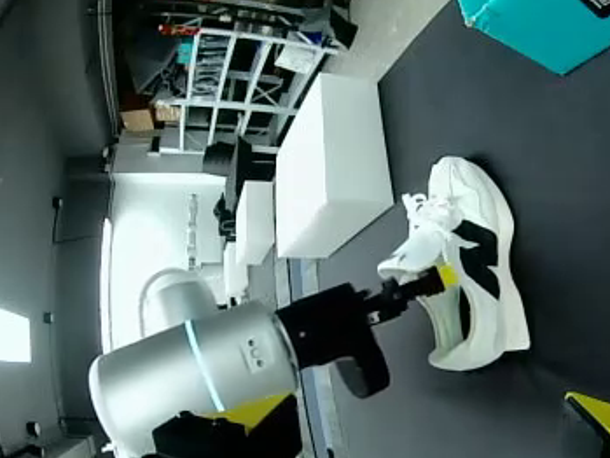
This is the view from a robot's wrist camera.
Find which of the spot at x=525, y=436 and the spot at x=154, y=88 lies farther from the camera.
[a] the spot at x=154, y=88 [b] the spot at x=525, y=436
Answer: a
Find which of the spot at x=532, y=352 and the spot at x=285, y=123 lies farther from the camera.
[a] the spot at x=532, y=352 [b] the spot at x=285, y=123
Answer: b
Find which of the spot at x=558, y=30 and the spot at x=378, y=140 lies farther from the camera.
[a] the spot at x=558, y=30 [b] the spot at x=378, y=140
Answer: b
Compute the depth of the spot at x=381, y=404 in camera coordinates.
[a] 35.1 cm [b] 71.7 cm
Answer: b
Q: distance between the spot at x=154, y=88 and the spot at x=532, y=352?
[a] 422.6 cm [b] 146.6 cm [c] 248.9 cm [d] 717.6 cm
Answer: a
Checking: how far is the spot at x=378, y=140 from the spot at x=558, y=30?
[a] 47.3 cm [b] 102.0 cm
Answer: a
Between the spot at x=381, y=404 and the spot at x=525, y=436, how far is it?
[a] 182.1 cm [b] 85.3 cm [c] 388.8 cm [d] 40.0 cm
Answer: d
